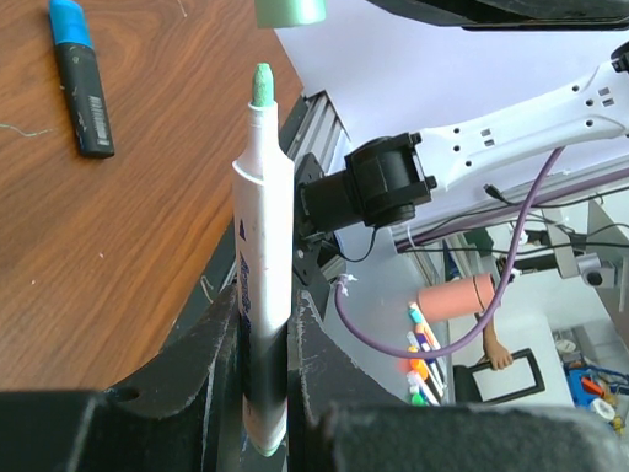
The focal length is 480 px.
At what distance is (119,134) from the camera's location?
33.0cm

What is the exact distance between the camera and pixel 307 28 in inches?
28.46

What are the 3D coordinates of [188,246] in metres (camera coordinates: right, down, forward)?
(-0.097, 0.008, 0.364)

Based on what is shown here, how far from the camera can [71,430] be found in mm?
39

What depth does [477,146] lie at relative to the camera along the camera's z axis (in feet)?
1.526

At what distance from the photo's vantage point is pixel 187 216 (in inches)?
14.68

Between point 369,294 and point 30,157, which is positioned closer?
point 30,157

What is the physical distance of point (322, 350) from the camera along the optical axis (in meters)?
0.094

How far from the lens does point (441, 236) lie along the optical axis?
2.833 feet

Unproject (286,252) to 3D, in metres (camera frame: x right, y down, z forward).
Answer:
(-0.006, 0.004, 0.106)

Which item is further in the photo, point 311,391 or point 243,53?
point 243,53

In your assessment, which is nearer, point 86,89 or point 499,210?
point 86,89

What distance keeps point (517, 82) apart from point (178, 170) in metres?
0.558

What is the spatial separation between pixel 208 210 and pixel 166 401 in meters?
0.342

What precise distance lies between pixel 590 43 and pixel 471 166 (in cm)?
36.4

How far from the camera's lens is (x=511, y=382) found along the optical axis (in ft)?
6.947

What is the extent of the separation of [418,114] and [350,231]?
0.804ft
